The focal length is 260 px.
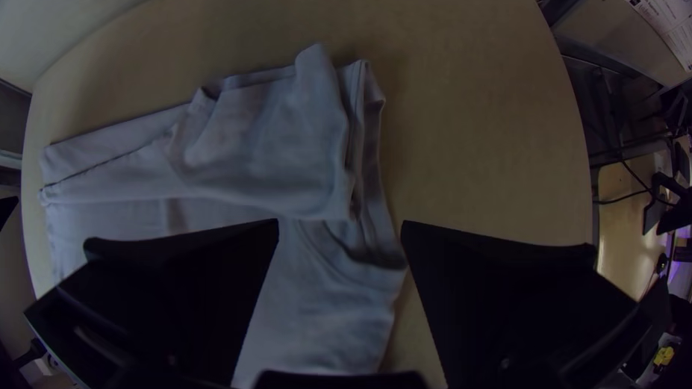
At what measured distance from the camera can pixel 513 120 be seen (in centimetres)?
23.3

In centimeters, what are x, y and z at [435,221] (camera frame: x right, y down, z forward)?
(8.4, 2.7, 23.2)

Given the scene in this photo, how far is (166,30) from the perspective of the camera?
0.231m

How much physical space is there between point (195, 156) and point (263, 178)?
0.071 m

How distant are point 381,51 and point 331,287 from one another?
0.240 metres

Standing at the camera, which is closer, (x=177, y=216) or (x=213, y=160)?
(x=213, y=160)

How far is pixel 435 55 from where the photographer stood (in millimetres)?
234

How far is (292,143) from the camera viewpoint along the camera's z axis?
21.5cm

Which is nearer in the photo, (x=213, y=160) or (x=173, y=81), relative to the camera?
(x=213, y=160)

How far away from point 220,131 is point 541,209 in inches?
13.79

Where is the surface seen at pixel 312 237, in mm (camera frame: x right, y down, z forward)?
(-30, 39, 229)

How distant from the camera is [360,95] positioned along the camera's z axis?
0.666ft

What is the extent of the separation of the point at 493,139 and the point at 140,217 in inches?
15.39

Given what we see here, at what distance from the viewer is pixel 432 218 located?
23.2cm

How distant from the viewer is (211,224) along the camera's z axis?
0.749 feet

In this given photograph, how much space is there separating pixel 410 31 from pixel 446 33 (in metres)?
0.045

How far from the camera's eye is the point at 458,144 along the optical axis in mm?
233

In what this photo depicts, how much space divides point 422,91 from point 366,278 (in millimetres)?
188

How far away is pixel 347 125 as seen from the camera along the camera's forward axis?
0.654 feet

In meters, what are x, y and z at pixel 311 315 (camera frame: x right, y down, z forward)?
(-0.032, 0.119, 0.229)

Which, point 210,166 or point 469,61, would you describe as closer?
point 210,166
